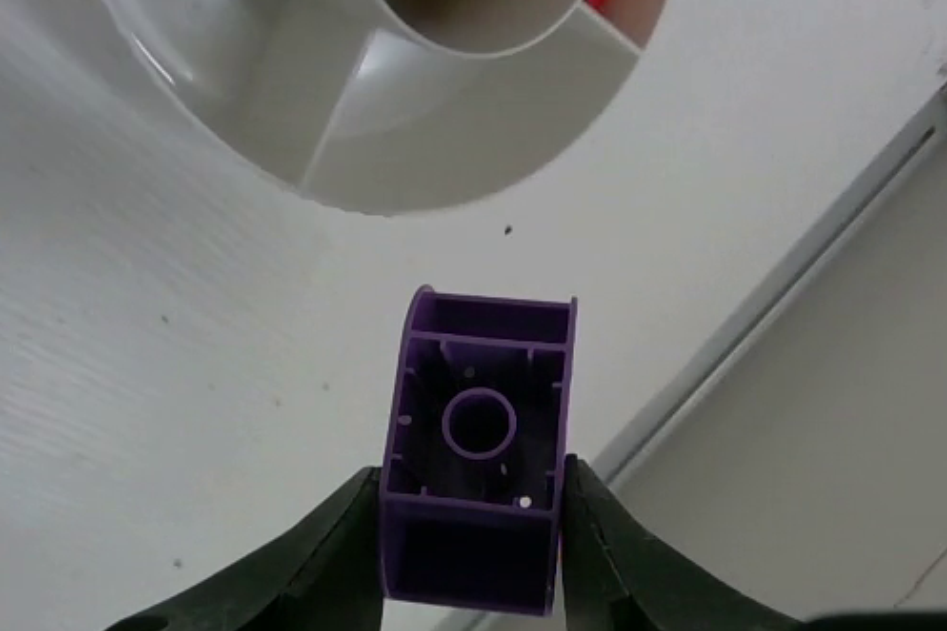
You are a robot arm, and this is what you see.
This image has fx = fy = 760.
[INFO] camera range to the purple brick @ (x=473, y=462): 133 mm
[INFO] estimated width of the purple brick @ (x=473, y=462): 32 mm
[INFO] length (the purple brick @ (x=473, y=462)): 56 mm
